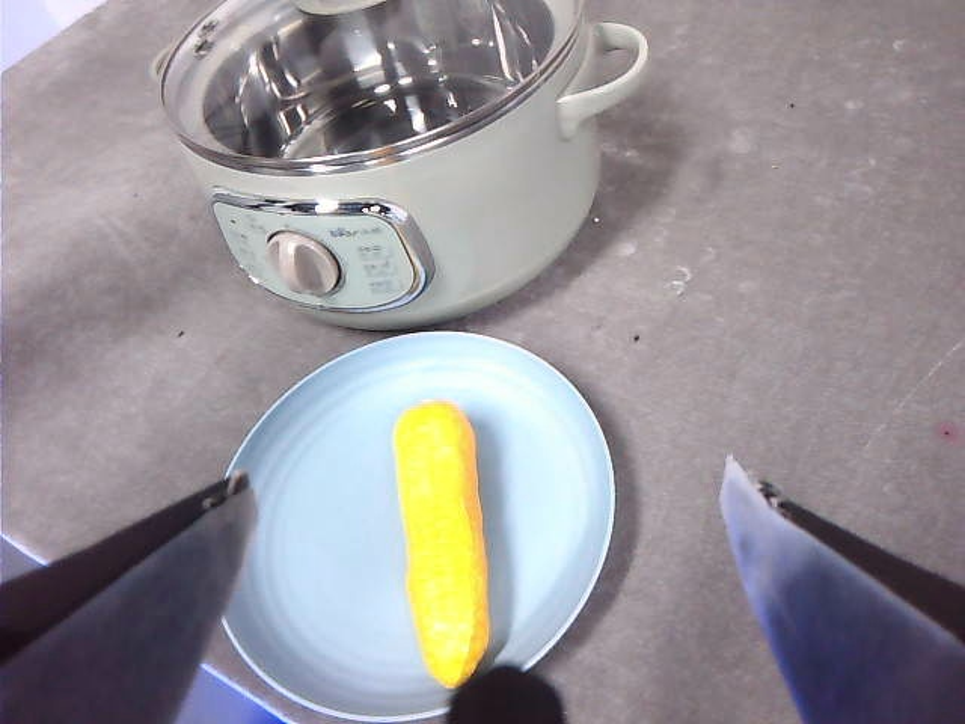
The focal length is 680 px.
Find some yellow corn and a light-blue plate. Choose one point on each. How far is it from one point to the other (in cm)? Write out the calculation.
Yellow corn: pixel (433, 441), depth ≈ 32.8 cm
Light-blue plate: pixel (317, 617), depth ≈ 32.5 cm
Gap across the image ≈ 10.0 cm
Depth gap = 32.8 − 32.5 = 0.3 cm
Total distance = √(gap across the image² + depth gap²) = √(10.0² + 0.3²) = 10.0 cm
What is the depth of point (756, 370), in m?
0.369
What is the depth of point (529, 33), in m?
0.418
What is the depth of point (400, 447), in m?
0.335
